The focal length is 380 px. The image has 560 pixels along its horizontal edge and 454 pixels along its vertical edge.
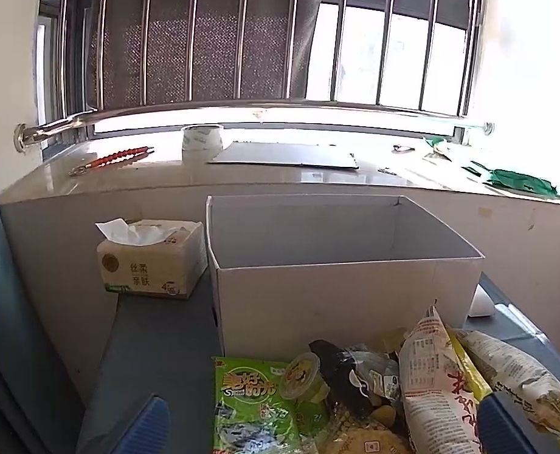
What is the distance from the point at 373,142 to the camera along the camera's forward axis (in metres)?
0.99

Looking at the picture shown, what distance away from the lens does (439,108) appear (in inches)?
40.61

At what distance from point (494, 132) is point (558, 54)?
1.137 feet

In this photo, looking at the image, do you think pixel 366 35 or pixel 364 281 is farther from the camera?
pixel 366 35

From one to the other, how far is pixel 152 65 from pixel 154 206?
21.13 inches

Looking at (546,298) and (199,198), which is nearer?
(199,198)

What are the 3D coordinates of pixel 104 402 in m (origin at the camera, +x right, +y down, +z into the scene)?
(-0.184, 0.168, 0.318)

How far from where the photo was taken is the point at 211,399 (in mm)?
333

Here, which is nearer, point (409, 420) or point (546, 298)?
point (409, 420)

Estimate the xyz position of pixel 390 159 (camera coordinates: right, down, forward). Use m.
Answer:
(0.239, -0.154, 0.797)

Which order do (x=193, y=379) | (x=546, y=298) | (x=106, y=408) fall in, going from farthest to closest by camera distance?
(x=546, y=298) > (x=193, y=379) > (x=106, y=408)

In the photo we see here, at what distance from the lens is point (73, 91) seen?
0.91m

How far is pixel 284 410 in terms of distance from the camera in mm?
293

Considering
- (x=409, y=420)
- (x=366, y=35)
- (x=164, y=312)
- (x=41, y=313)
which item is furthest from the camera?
(x=366, y=35)

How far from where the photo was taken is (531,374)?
237mm

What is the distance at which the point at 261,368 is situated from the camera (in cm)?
33.5

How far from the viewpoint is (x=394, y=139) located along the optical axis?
1.07m

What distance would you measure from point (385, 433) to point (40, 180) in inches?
29.76

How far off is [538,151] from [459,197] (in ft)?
1.32

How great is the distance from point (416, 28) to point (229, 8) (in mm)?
503

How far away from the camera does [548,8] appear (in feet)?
2.17

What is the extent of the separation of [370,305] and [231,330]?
14.1 cm

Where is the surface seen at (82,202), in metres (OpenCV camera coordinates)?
(-0.326, -0.051, 0.559)
